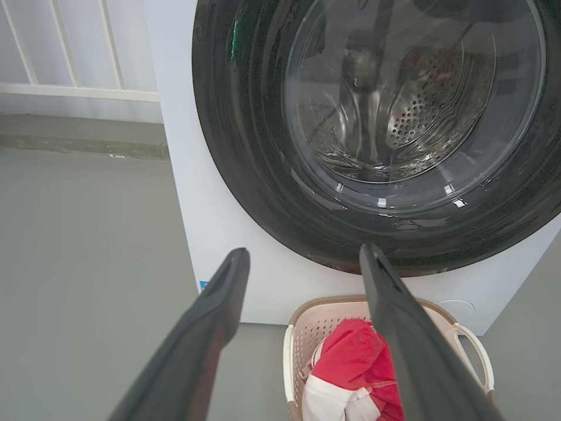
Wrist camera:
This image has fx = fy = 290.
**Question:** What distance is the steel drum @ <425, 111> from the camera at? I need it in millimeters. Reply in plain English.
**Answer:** The range from the camera to the steel drum @ <425, 111> is 334 mm.

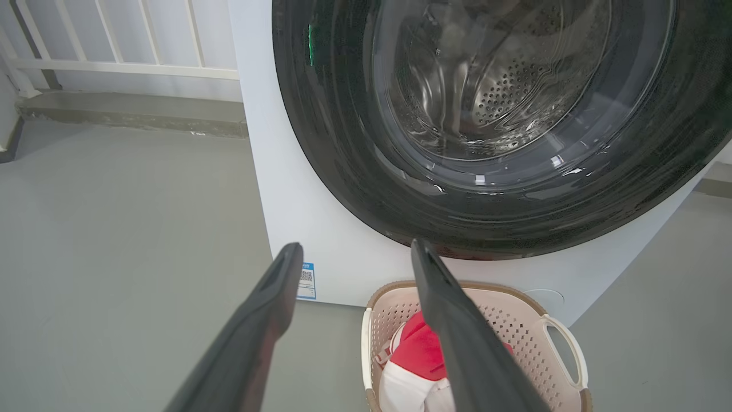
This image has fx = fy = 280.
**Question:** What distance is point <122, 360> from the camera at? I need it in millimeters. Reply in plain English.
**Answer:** The range from the camera to point <122, 360> is 409 mm.

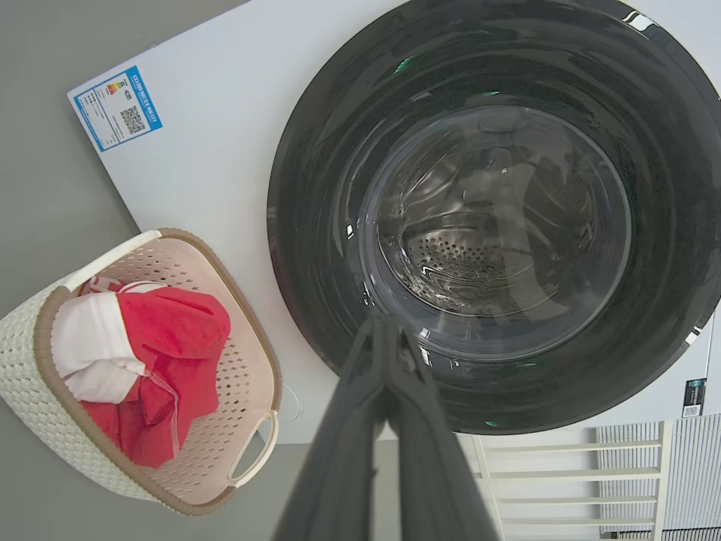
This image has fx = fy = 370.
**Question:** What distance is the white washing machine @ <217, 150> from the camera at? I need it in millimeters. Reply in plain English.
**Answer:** The range from the camera to the white washing machine @ <217, 150> is 407 mm.

